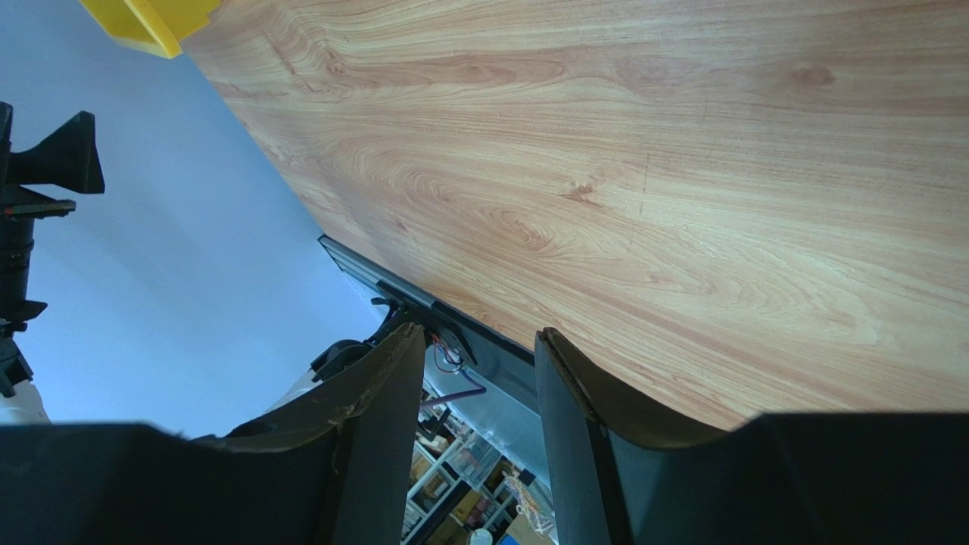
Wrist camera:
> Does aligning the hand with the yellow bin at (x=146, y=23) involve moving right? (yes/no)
no
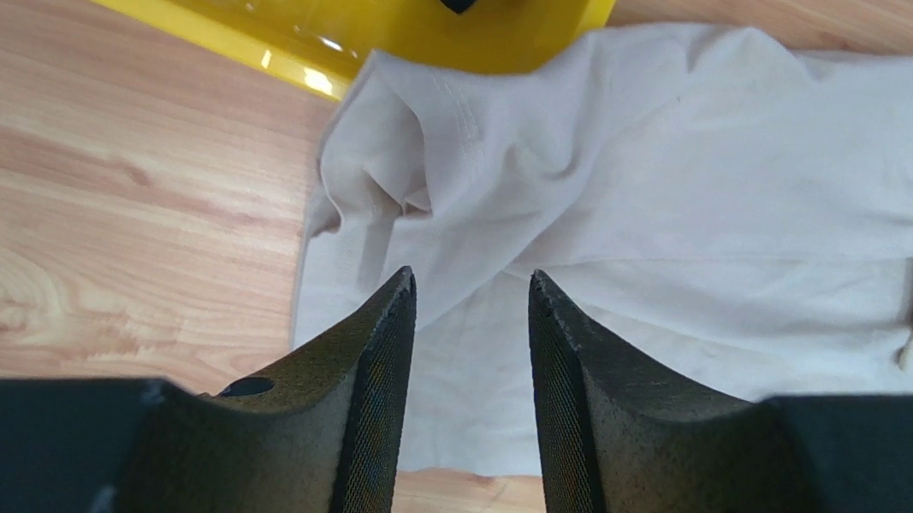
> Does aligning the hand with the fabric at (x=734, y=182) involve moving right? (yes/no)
yes
